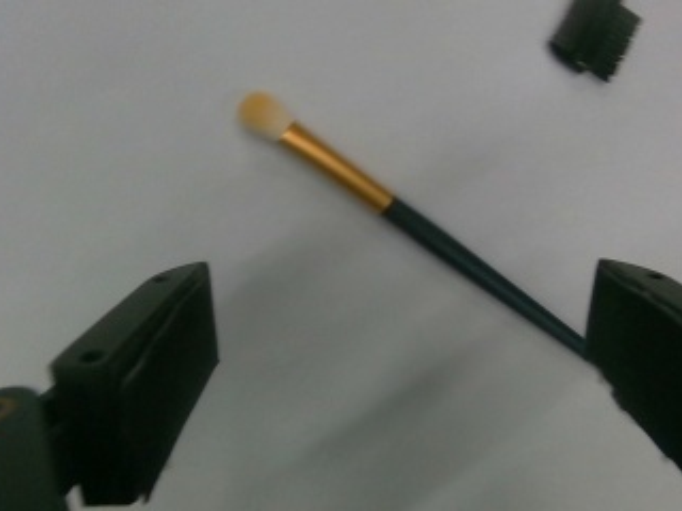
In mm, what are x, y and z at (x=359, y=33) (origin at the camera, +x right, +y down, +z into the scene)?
(5, -64, 133)

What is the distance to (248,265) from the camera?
0.444ft

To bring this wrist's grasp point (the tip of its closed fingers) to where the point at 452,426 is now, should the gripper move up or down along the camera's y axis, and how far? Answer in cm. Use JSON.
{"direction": "down", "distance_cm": 5.0}

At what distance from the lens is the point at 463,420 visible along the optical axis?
15.4cm

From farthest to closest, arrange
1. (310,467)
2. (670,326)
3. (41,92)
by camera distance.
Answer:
(310,467) → (41,92) → (670,326)

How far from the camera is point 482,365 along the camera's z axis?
0.153 m

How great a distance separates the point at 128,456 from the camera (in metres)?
0.064

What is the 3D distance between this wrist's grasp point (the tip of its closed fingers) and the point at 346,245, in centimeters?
3.1

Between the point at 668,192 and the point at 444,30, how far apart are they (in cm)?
9.7

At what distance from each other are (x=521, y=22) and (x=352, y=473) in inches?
6.00

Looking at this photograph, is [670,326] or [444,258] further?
[444,258]

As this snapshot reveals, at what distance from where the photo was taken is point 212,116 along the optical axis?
12.9cm

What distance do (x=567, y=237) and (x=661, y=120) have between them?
0.052 m

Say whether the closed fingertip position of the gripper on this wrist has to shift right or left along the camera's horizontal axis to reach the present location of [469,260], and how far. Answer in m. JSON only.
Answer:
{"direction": "right", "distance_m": 0.027}

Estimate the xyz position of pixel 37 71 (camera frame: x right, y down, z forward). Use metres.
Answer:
(-0.077, -0.047, 0.120)

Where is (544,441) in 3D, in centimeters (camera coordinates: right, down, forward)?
(7.2, 6.6, 16.1)

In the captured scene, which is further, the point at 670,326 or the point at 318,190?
the point at 318,190

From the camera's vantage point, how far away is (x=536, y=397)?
0.519 feet

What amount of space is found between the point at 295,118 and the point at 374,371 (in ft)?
0.265

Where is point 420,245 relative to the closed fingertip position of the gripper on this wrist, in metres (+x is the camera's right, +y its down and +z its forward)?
(0.011, -0.011, 0.031)

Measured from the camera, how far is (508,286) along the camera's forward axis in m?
0.148

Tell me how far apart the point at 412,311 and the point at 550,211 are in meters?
0.057

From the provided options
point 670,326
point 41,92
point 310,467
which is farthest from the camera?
point 310,467

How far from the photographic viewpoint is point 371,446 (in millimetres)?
149

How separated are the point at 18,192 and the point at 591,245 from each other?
0.173 meters

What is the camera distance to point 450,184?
0.469 ft
